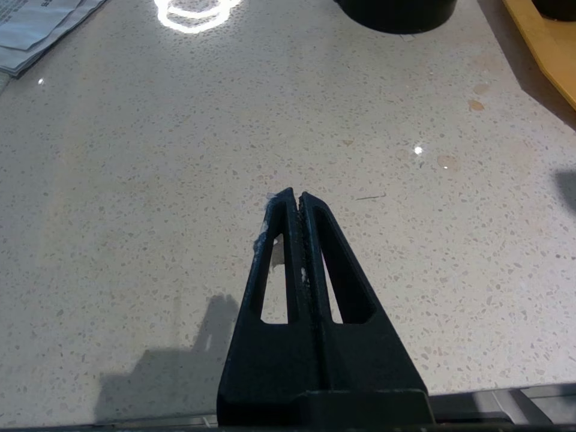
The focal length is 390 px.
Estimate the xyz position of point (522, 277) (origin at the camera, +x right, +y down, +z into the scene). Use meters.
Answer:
(0.169, 0.044, 0.289)

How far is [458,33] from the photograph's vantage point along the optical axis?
423mm

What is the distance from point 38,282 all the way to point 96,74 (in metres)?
0.214

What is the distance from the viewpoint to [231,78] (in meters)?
0.376

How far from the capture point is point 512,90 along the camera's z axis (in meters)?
0.384

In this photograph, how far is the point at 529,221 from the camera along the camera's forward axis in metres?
0.312

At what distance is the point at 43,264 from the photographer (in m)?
0.273

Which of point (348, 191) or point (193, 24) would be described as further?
point (193, 24)

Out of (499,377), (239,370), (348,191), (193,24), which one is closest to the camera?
(239,370)

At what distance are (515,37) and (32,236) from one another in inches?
19.68

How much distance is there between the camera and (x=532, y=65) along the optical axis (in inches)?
15.85

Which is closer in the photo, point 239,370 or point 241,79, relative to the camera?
point 239,370

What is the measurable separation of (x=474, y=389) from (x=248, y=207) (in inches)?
7.73

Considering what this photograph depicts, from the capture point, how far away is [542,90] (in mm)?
386

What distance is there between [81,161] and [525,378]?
36.4 cm

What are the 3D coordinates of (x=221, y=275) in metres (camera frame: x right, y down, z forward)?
(-0.048, 0.043, 0.276)

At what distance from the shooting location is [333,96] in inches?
14.55

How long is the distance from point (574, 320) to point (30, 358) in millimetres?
367

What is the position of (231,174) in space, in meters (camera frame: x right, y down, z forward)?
(-0.046, -0.034, 0.318)

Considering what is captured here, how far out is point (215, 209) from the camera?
302mm

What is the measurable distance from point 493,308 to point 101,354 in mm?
268

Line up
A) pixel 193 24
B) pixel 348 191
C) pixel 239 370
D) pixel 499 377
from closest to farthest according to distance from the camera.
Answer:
pixel 239 370
pixel 499 377
pixel 348 191
pixel 193 24
